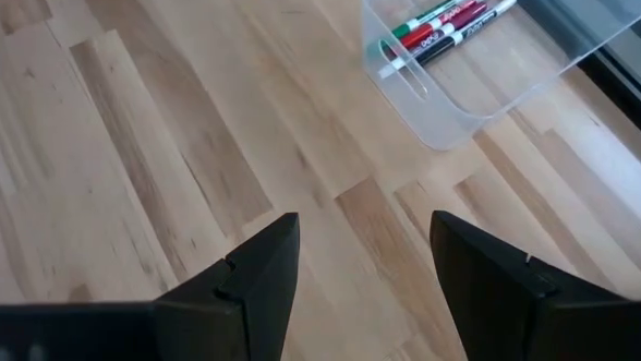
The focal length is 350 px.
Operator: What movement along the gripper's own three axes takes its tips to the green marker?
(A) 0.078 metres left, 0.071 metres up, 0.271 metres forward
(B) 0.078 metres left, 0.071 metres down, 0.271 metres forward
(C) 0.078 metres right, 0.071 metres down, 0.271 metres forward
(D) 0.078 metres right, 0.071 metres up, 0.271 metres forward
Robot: (D) 0.078 metres right, 0.071 metres up, 0.271 metres forward
